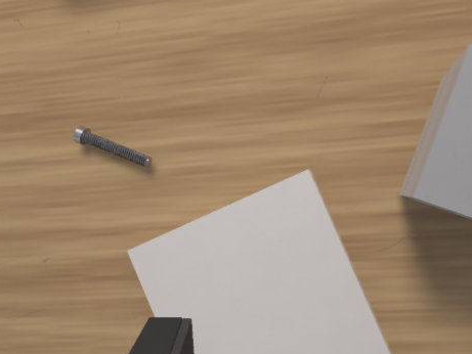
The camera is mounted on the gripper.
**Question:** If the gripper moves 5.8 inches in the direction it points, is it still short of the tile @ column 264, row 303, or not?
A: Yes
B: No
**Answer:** B

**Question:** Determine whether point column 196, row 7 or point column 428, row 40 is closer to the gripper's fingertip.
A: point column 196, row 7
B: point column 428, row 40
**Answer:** B

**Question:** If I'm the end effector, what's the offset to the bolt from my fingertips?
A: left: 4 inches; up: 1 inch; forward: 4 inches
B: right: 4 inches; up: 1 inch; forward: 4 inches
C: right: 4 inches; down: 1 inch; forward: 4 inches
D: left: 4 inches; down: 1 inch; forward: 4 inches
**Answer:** A

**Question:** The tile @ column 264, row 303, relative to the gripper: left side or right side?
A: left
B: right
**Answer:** A

